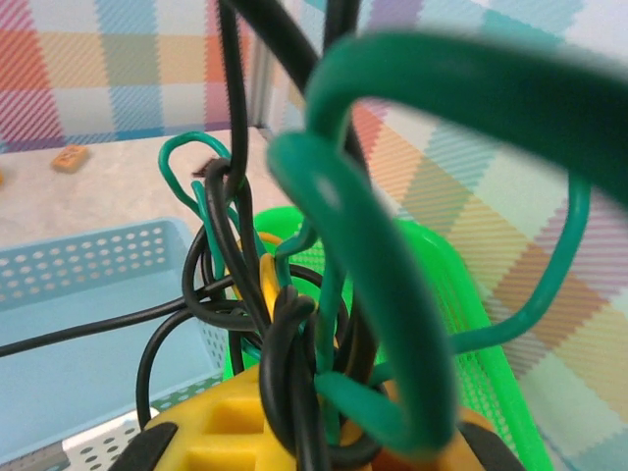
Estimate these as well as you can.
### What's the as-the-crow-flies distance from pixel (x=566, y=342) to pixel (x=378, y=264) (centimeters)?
45.7 cm

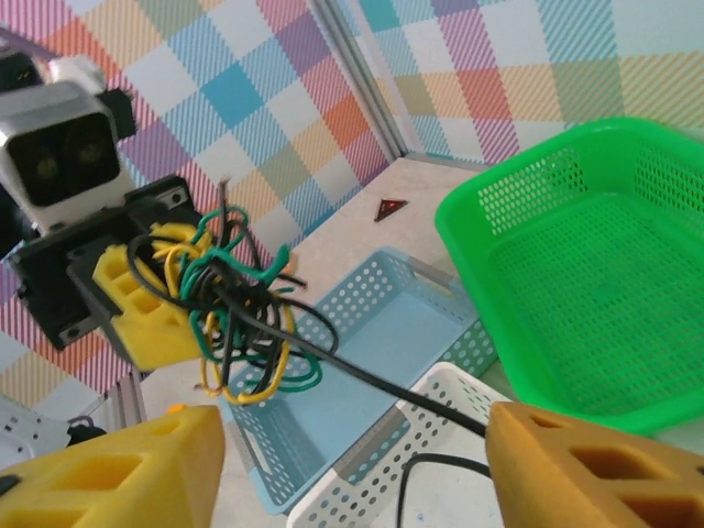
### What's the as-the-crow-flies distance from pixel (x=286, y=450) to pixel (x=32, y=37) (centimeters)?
69.1 cm

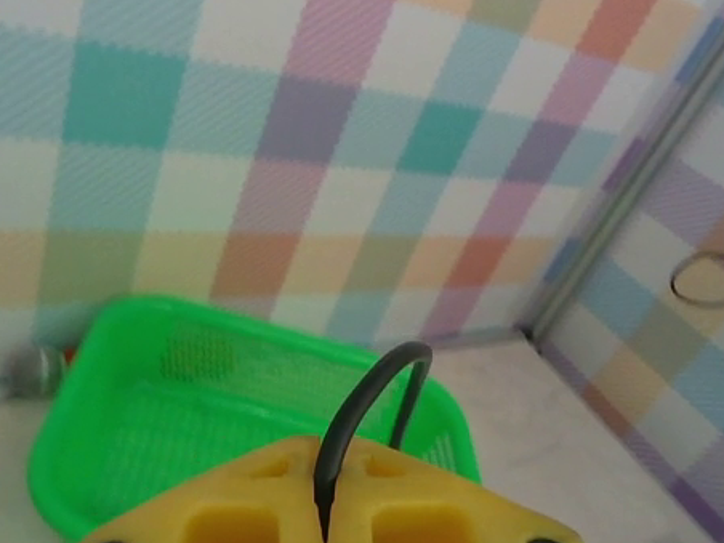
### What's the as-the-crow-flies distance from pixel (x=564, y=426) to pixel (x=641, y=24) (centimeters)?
52.2 cm

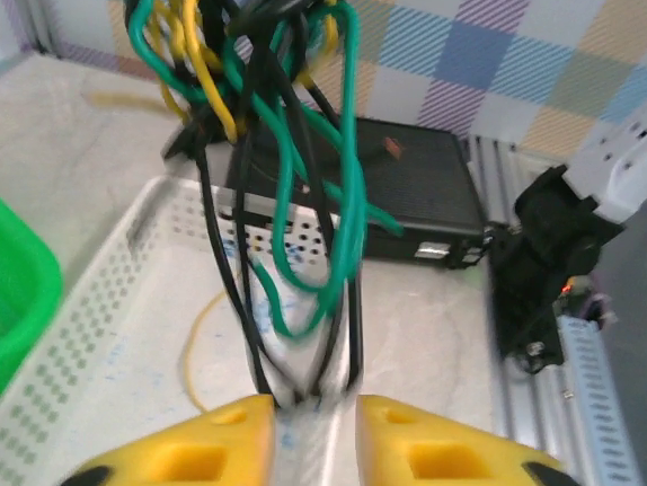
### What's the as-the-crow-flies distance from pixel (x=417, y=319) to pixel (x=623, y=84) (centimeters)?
49.5 cm

